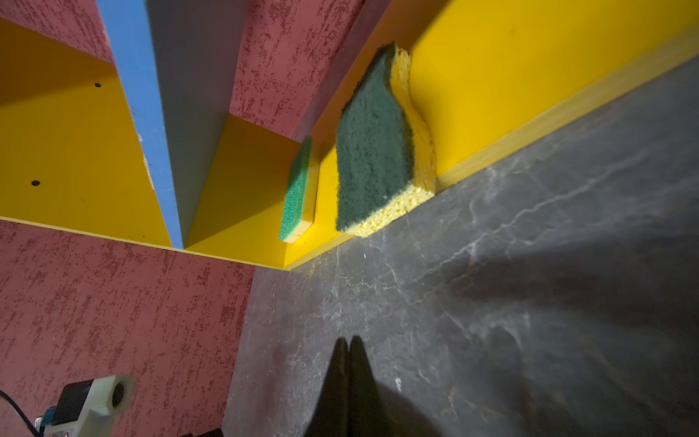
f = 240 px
the surface at 390,396 depth value = 133 mm.
far object the surface at 191,247 vs the surface at 484,98 = The surface at 191,247.
depth of the surface at 425,296 = 128 mm.
the surface at 426,305 depth from viewpoint = 126 mm.
the surface at 629,77 depth estimate = 74 mm.
